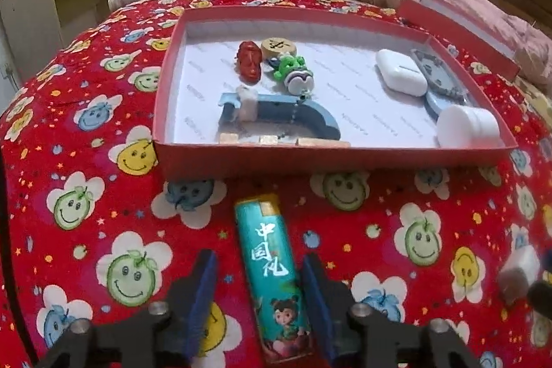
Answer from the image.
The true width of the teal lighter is 2 cm.
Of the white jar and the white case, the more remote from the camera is the white case.
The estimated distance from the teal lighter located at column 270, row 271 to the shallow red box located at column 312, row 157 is 6 cm.
